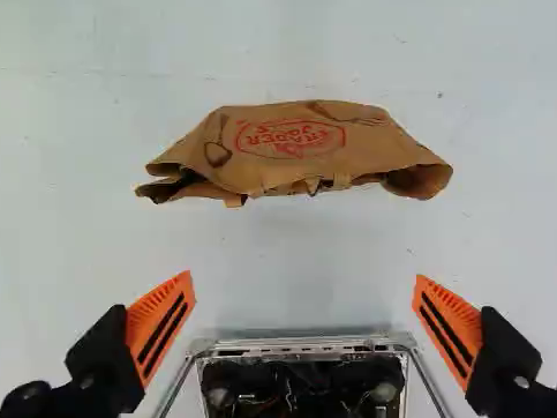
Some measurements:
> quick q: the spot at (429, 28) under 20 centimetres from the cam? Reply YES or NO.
NO
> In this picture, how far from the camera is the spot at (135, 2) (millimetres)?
586 millimetres
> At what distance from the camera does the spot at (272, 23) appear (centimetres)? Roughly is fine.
57 centimetres
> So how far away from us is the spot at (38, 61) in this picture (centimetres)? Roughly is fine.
63 centimetres
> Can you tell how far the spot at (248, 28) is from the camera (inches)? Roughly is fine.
23 inches
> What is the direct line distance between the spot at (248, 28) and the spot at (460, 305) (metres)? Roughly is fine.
0.63 metres
